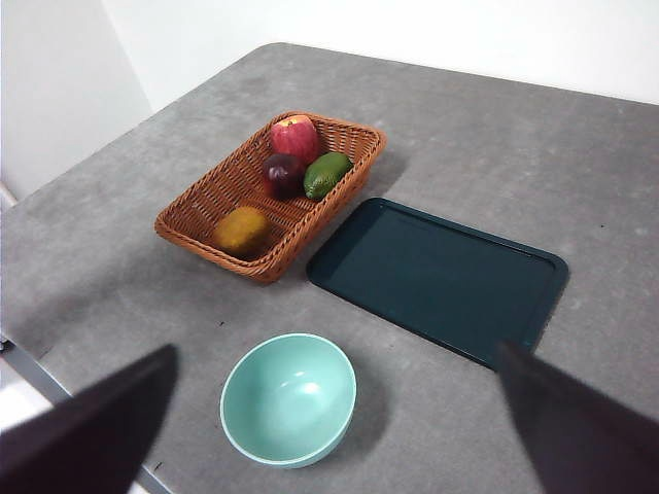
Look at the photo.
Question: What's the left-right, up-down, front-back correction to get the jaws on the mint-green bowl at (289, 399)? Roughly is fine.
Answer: Should be 47 mm to the left, 232 mm down and 265 mm forward.

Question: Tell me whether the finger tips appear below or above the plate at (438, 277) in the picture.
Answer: The finger tips appear below the plate at (438, 277) in the picture.

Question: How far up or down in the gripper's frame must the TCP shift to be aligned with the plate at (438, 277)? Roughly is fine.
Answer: In the gripper's frame, the vertical correction needed to align with the plate at (438, 277) is 153 mm down.

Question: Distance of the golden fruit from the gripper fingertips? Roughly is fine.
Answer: Around 444 mm to the golden fruit.

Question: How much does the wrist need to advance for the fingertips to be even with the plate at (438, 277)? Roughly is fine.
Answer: 376 mm forward.

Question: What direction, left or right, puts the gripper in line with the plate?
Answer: Hmm, right.

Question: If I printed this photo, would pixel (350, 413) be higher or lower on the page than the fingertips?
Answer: Pixel (350, 413) is lower in the photo.

